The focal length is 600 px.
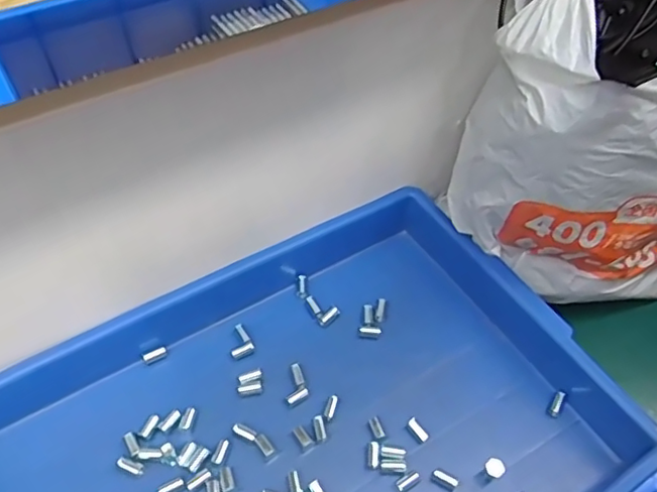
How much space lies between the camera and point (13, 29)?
549 millimetres

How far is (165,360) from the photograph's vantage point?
1.495ft

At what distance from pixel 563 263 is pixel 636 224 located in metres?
0.063

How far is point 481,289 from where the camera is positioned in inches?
18.64

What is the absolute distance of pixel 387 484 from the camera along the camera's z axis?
0.391 meters

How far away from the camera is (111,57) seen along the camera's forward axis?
607 millimetres

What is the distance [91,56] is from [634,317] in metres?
0.556

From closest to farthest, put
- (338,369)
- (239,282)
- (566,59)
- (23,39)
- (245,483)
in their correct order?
(566,59), (245,483), (338,369), (239,282), (23,39)

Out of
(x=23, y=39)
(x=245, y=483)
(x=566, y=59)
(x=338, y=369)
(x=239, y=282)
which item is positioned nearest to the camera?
(x=566, y=59)

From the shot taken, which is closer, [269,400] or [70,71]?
[269,400]

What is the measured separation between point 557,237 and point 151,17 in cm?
44.8

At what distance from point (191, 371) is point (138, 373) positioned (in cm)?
3.9

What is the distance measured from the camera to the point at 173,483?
0.391 metres

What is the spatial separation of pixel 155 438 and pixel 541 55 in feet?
1.158

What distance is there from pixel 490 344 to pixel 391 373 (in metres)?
0.090

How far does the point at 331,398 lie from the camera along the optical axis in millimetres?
425

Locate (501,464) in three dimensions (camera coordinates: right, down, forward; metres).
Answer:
(0.115, 0.146, 0.388)

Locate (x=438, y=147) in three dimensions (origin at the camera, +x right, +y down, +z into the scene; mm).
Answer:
(92, -81, 495)

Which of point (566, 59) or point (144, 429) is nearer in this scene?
point (566, 59)

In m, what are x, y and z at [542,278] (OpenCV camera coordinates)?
(0.171, 0.027, 0.470)

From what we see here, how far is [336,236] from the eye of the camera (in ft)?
1.728

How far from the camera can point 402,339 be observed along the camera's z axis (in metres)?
0.468
